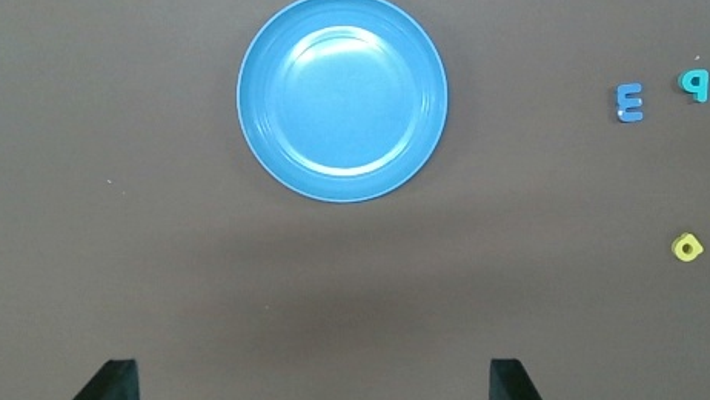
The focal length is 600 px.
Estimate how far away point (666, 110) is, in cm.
58.5
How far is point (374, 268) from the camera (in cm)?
60.1
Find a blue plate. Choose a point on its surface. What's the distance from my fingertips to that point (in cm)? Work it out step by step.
Where the fingertips would meet: at (316, 373), depth: about 16.4 cm
Blue plate: at (343, 86), depth: about 57.5 cm
Ahead = object depth - fingertip depth = 57.5 - 16.4 = 41.1 cm
Right of the fingertips: about 0.1 cm
Down from the fingertips: about -12.1 cm
Distance = sqrt(ahead^2 + right^2 + down^2) = sqrt(41.1^2 + 0.1^2 + (-12.1)^2) = 42.8 cm
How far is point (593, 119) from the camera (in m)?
0.59
